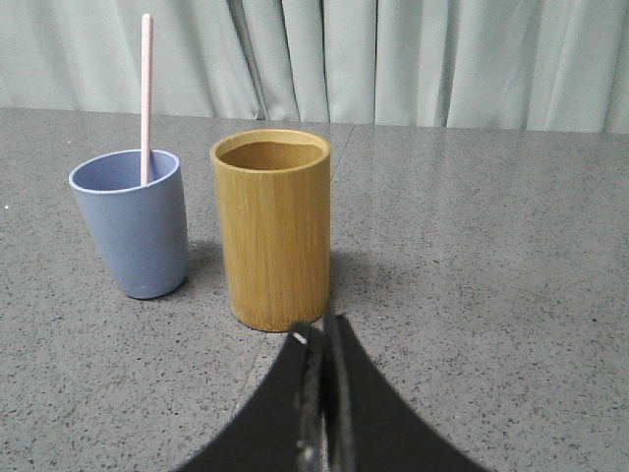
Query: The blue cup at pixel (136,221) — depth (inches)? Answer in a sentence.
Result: The depth of the blue cup at pixel (136,221) is 13.7 inches.
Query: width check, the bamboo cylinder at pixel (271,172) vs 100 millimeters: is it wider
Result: no
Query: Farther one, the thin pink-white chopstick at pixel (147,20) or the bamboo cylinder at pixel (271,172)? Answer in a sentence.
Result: Between the bamboo cylinder at pixel (271,172) and the thin pink-white chopstick at pixel (147,20), the one that lies farther from the camera is the thin pink-white chopstick.
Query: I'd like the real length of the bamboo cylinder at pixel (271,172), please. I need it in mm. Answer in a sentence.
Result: The maximum extent of the bamboo cylinder at pixel (271,172) is roughly 149 millimeters.
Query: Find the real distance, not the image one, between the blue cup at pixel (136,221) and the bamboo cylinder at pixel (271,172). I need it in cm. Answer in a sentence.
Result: Taking depth into account, the blue cup at pixel (136,221) and the bamboo cylinder at pixel (271,172) are 11.9 centimeters apart.
